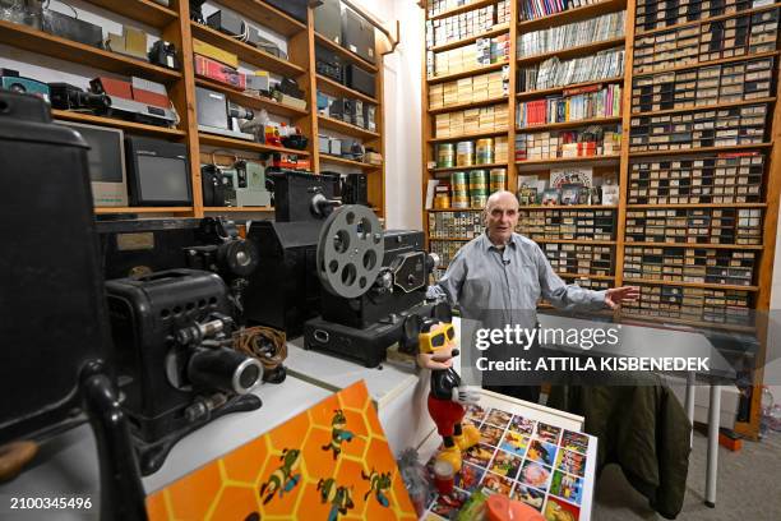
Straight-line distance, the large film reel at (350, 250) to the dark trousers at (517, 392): 1.49 metres.
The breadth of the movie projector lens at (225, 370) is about 0.07 metres.
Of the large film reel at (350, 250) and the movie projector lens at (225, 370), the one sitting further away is the large film reel.
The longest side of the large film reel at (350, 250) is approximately 0.24 metres.
